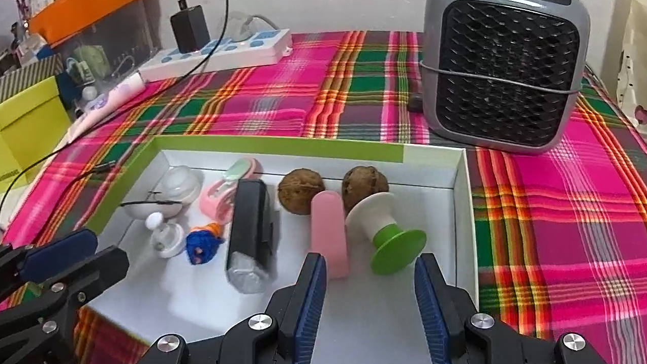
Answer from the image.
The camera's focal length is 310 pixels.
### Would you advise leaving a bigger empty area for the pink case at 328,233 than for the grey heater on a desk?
No.

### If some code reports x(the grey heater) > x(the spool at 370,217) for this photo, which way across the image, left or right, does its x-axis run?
Right.

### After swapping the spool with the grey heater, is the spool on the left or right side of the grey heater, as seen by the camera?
Right.

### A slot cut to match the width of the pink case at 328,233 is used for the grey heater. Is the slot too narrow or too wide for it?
Too narrow.

